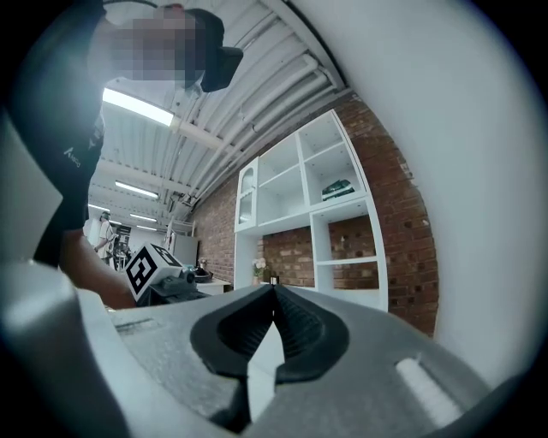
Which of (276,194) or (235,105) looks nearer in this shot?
(276,194)

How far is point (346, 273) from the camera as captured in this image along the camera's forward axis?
2.408 feet

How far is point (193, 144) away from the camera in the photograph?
2.018 metres

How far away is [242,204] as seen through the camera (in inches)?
45.52

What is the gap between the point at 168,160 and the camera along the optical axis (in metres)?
2.292

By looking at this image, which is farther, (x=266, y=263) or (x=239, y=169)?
(x=239, y=169)

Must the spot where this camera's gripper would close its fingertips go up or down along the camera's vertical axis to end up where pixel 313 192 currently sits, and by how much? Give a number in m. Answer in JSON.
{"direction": "up", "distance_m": 0.205}

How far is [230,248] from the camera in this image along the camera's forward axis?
1783mm

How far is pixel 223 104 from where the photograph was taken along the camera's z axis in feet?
4.681

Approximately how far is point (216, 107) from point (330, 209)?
209.3cm

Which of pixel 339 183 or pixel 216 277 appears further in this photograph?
pixel 216 277

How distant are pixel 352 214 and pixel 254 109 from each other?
148.9 cm

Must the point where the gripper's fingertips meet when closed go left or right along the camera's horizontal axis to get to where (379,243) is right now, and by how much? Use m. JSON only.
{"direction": "right", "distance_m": 0.411}

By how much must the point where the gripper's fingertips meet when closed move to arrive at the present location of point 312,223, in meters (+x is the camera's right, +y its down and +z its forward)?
(0.204, -0.026, 0.532)

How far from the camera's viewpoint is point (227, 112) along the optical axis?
5.021 feet

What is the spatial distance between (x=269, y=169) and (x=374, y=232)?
3.399 ft

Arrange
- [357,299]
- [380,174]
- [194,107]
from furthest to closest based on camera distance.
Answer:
1. [194,107]
2. [380,174]
3. [357,299]

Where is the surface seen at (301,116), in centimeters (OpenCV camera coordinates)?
(34.6, -126.7, 135.1)

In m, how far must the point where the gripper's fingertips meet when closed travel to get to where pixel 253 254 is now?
1.190

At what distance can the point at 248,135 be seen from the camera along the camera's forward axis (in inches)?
61.00

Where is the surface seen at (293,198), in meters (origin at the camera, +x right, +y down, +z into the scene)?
(0.165, -0.167, 1.092)

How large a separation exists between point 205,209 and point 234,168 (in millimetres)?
1449

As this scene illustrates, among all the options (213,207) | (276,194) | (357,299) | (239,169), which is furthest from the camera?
(213,207)

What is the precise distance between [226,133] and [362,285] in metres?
2.631

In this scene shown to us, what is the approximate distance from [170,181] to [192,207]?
1.055m

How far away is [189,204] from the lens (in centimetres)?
342.4

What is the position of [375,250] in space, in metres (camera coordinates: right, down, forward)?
(0.605, 0.190, 0.646)
